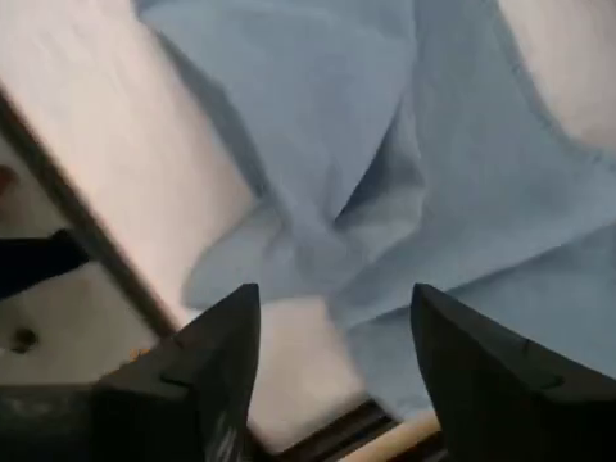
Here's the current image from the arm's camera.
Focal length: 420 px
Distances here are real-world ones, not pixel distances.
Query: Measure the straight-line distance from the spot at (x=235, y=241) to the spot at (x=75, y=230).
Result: roughly 12.2 centimeters
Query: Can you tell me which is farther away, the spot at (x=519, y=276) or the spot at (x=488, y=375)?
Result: The more distant is the spot at (x=519, y=276).
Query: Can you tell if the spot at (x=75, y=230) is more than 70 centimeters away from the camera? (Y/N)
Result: N.
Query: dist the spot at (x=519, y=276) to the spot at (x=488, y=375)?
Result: Just about 26.3 centimeters.
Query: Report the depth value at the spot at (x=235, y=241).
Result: Around 30.3 centimeters.
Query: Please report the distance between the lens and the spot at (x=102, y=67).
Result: 28.7 centimeters or so.
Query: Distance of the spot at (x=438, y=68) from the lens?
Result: 27.8 centimeters, roughly.
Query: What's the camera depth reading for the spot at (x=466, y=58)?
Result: I'd estimate 28.4 centimeters.
